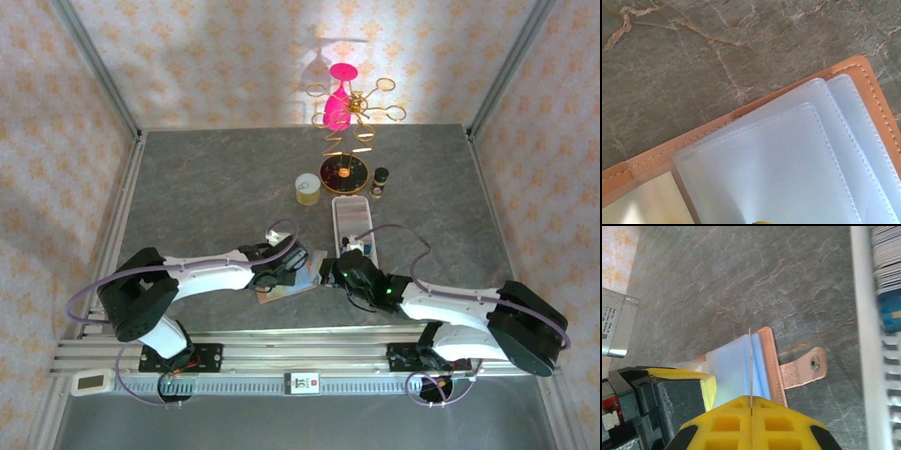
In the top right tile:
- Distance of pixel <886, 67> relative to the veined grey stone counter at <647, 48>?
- 0.097 m.
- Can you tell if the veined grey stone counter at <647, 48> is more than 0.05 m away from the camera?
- Yes.
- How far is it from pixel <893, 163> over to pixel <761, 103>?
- 0.061 m.
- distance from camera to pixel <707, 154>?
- 0.102 m.
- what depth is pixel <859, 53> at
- 0.121 m.
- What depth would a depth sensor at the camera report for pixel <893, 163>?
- 0.119 m.
